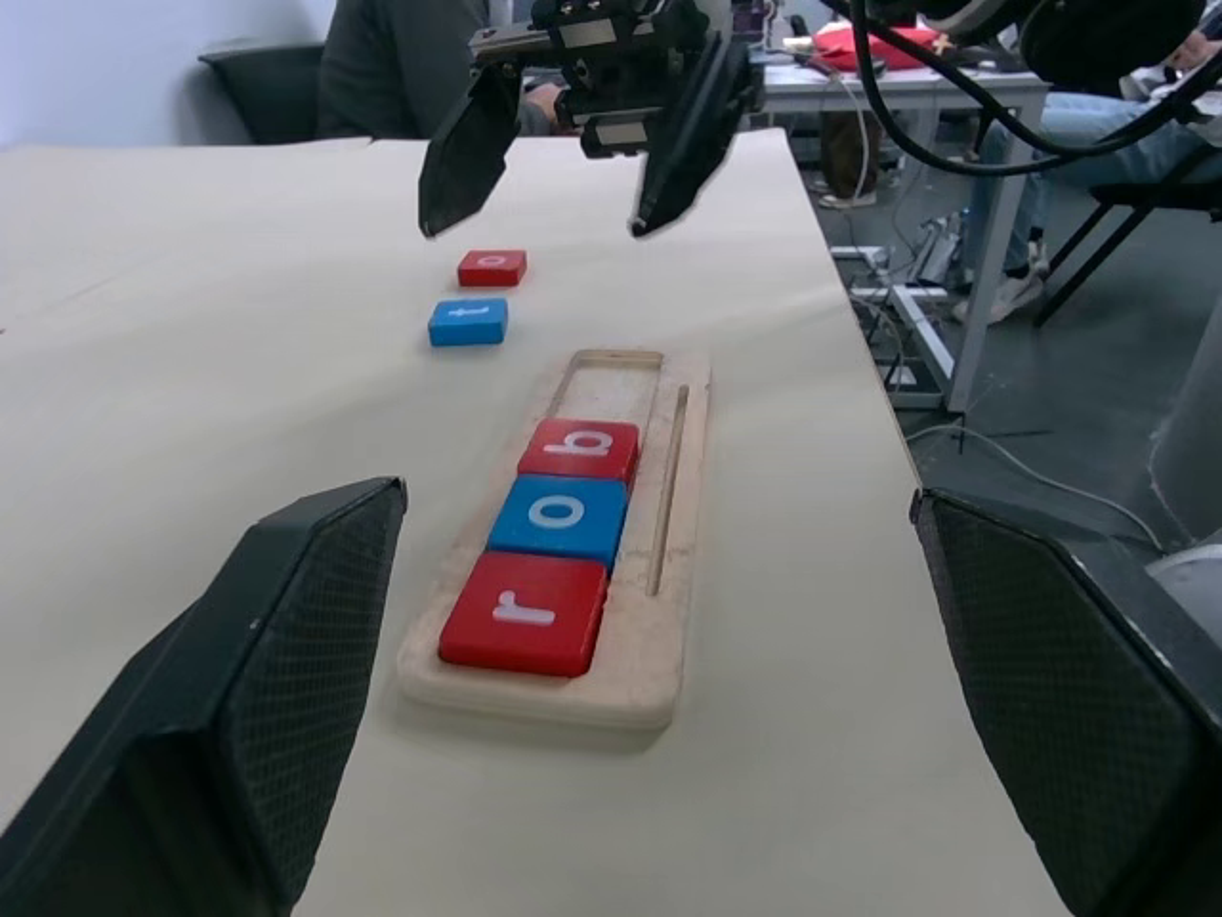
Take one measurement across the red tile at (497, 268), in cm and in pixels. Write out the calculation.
Actual size ≈ 3.2 cm
Edges: (457, 268), (526, 268)
Size in pixels = 526 − 457 = 69 px
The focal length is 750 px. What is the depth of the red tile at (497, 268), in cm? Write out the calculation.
Depth = focal length × actual size ÷ size in pixels = 750 × 3.2 ÷ 69 = 34.8 cm
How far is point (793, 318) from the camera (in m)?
0.315
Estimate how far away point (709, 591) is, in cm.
17.3
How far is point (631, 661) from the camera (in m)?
0.149
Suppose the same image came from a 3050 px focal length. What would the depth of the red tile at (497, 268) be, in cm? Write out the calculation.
Depth = focal length × actual size ÷ size in pixels = 3050 × 3.2 ÷ 69 = 141.4 cm
